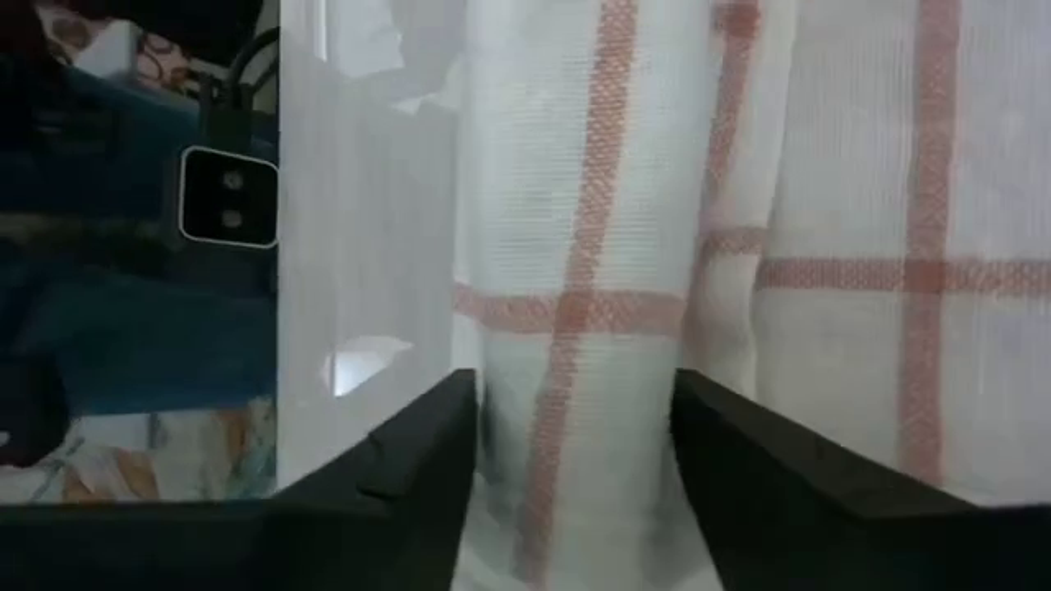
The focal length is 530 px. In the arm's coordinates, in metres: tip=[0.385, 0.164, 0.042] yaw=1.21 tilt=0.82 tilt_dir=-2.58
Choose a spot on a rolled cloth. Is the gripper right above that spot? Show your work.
Rolled cloth: pixel (565, 312)
Going straight down, the gripper lands at: (578, 388)
Error right in the image ≈ 0.006 m, after correcting for the viewing angle (in raw pixels, the point is left of the landing spot)
Error up in the image ≈ 0.015 m
Image right, in the arm's axes = (cos(yaw), sin(yaw)) = (cos(1.21), sin(1.21)) = (0.353, 0.936)
Image up, in the arm's axes = (-sin(yaw), cos(yaw)) = (-0.936, 0.353)
Move = error right × image right + error up × image up = 0.006 × (0.353, 0.936) + 0.015 × (-0.936, 0.353) = (-0.012, 0.011) m
Goal = tip + move = (0.385, 0.164) + (-0.012, 0.011) = (0.373, 0.175) m
Length of the move = √((-0.012)² + 0.011²) = 0.016 m
Lined up (within 0.02 m)? 0.016 < 0.02, so yes
